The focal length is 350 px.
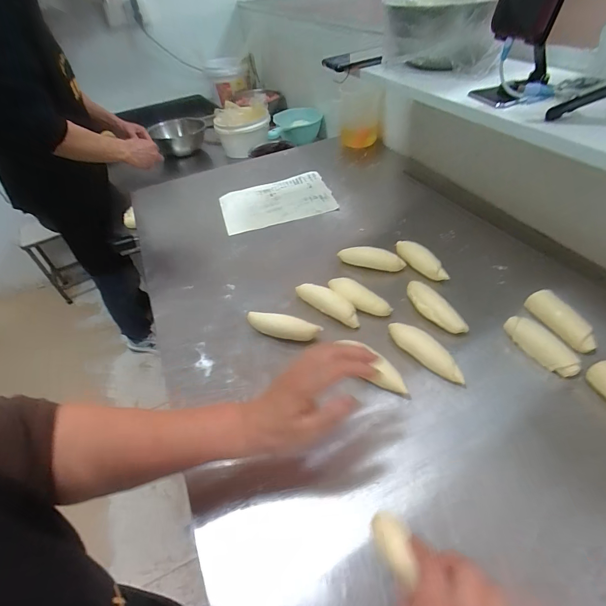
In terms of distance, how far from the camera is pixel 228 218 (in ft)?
2.496

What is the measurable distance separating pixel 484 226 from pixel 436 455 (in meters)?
0.441

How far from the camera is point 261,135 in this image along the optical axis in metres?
1.180

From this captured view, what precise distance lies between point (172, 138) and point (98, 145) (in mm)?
407

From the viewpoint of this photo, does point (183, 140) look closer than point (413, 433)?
No

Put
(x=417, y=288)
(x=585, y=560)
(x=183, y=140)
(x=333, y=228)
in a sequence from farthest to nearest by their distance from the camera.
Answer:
(x=183, y=140) > (x=333, y=228) > (x=417, y=288) > (x=585, y=560)

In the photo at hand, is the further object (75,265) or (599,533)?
(75,265)

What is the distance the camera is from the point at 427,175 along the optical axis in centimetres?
81.3

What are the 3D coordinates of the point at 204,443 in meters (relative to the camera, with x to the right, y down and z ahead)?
(-0.089, 0.127, 0.313)

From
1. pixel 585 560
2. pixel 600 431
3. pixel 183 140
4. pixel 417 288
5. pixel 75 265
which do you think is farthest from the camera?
pixel 75 265

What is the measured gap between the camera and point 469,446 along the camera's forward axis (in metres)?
0.389

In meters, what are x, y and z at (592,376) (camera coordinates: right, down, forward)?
(0.348, 0.088, 0.416)

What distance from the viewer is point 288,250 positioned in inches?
27.05

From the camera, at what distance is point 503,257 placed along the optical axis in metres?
0.593

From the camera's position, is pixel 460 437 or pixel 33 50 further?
pixel 33 50

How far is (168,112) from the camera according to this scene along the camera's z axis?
150.4 centimetres

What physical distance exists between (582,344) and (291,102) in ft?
5.067

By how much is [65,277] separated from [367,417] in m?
2.197

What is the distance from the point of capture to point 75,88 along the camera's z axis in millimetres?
942

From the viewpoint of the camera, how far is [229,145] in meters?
1.250

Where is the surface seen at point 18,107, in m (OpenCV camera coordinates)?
(-0.639, -0.440, 0.780)

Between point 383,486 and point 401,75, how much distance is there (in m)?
0.638

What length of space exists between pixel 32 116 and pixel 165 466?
908 mm
